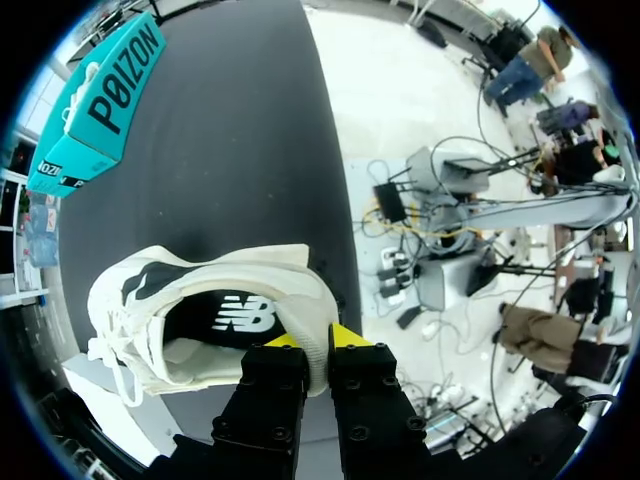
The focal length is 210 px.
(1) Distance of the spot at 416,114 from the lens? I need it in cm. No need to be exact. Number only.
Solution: 115
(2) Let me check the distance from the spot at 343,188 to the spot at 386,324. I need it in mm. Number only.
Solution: 1000
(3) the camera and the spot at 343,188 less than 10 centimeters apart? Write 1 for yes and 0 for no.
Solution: 0
